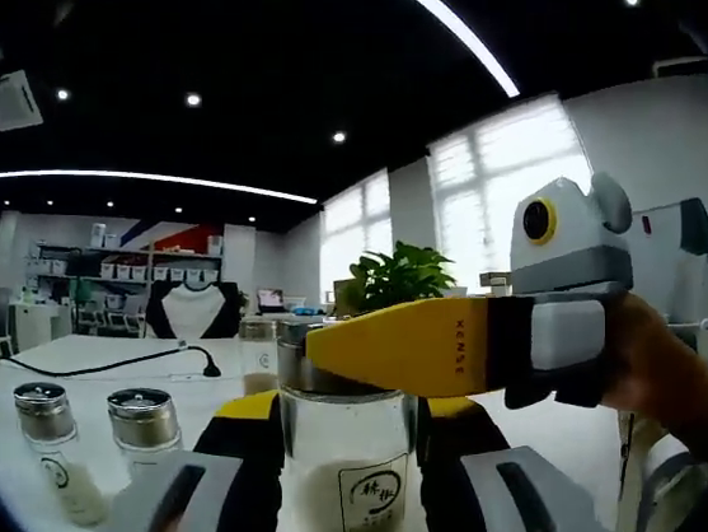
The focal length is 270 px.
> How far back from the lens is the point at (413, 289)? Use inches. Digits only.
35.4
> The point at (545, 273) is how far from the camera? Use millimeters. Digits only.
121
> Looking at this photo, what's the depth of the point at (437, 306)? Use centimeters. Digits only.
6.1
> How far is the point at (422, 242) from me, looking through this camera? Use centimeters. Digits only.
285.5
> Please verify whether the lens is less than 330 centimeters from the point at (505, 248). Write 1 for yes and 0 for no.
1
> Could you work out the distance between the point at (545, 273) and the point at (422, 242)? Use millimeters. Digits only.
2820
